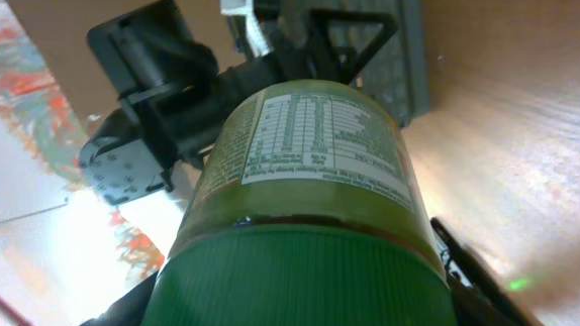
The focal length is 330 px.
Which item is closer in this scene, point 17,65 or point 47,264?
point 17,65

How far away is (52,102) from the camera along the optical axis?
1.078 metres

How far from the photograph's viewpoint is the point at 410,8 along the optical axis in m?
0.491

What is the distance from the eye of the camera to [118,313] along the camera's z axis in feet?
0.213

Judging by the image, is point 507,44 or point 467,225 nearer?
point 507,44

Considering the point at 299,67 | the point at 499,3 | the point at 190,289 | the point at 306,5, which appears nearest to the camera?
the point at 190,289

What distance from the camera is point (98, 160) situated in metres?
0.272

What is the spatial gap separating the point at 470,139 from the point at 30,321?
183.4cm

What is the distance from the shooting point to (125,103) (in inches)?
10.32

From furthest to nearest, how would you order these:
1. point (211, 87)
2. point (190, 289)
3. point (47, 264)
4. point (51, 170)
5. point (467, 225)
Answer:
point (47, 264) → point (51, 170) → point (467, 225) → point (211, 87) → point (190, 289)

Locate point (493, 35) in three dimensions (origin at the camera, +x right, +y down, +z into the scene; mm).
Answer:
(224, -140, 352)

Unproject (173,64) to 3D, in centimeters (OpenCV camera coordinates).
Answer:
(-8.9, -7.5, 25.1)

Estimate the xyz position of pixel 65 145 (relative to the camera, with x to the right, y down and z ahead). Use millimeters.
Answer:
(-778, -59, 1142)

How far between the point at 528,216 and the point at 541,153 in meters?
0.091

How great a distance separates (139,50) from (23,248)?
57.00 inches

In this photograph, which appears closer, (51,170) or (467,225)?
(467,225)

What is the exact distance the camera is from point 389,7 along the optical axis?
0.483 meters

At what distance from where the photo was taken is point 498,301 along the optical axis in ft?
1.676

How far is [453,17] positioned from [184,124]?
361 millimetres

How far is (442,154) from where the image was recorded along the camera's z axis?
56.4 cm

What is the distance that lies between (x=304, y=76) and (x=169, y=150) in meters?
0.133

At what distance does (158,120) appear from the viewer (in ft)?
0.911

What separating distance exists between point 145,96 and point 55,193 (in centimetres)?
121.5
